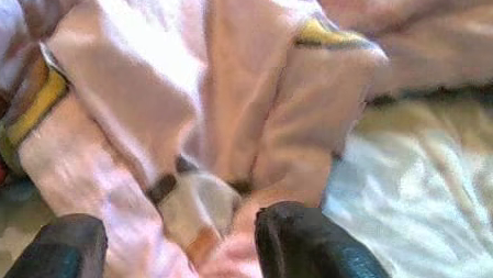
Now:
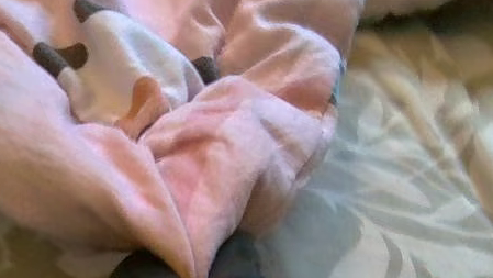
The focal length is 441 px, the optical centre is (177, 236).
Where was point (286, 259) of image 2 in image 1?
out of view
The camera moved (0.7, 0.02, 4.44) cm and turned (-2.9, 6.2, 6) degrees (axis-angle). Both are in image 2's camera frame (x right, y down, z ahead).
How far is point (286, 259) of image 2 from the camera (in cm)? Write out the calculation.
Match in image 1: out of view, so can't triangulate
Estimated depth: about 16.4 cm
